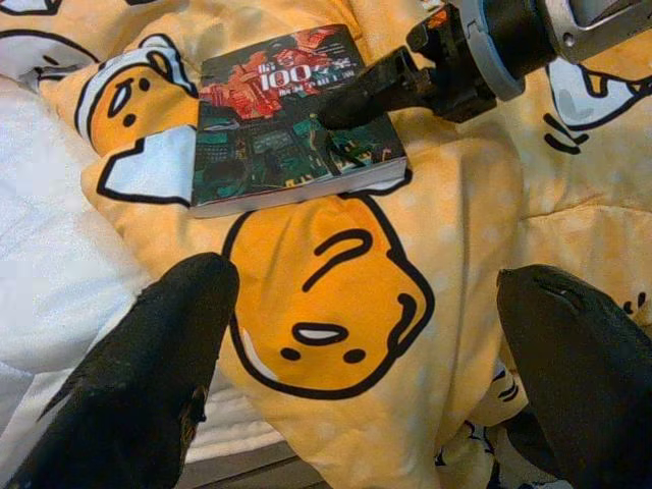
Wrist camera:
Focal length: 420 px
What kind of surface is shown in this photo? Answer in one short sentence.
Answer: It is soft yellow-orange bedding printed with cartoon egg characters, with white fabric at the left.
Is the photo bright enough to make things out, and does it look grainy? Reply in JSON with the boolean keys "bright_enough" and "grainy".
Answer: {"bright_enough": true, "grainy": true}
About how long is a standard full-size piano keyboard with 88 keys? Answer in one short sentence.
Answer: A standard 88-key piano keyboard is about 1.2 metres long.
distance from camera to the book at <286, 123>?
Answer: The depth of the book at <286, 123> is 302 mm.
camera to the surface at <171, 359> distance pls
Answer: The z-distance from the camera to the surface at <171, 359> is 67 mm.
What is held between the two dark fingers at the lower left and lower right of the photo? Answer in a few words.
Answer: Nothing; they are open
